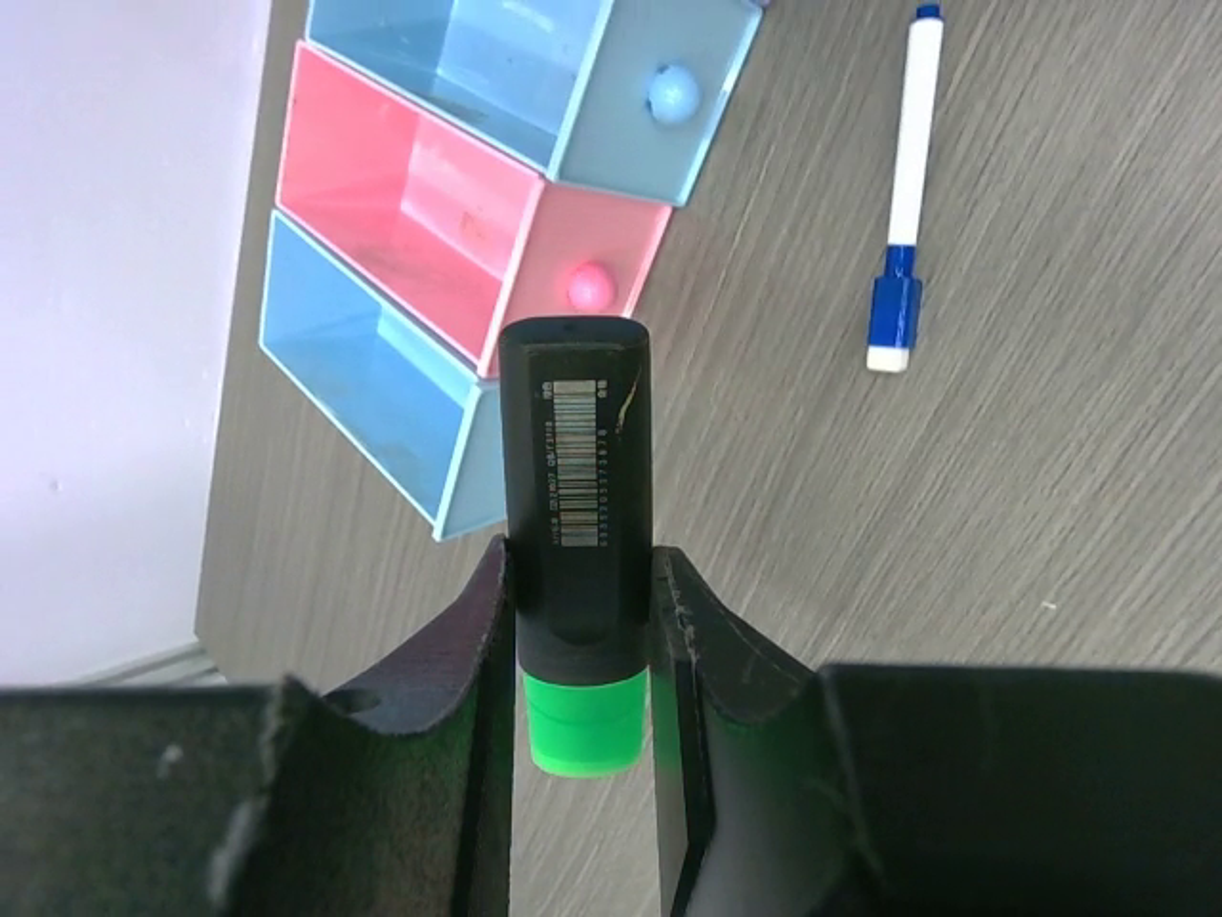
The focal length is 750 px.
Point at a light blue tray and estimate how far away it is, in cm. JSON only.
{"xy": [388, 383], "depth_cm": 39.1}
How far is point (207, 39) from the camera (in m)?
0.46
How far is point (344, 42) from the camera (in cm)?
32.7
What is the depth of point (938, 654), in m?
0.26
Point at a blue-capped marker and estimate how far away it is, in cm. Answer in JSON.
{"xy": [898, 291], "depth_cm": 24.0}
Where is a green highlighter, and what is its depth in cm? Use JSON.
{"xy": [575, 373], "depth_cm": 11.6}
